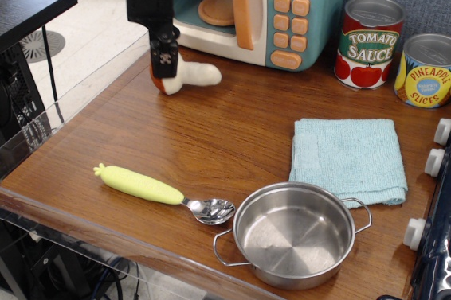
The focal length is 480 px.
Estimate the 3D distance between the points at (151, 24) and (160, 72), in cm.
5.8
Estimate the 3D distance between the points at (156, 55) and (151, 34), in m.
0.08
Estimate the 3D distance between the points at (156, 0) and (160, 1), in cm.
0.4
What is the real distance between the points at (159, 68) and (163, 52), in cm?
3.8
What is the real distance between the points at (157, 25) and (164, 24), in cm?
0.8
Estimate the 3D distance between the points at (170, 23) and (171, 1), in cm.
2.2
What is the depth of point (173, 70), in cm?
53.4
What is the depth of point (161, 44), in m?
0.50
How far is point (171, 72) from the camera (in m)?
0.54
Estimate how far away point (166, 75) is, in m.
0.55
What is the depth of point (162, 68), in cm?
53.6
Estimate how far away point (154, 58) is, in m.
0.51
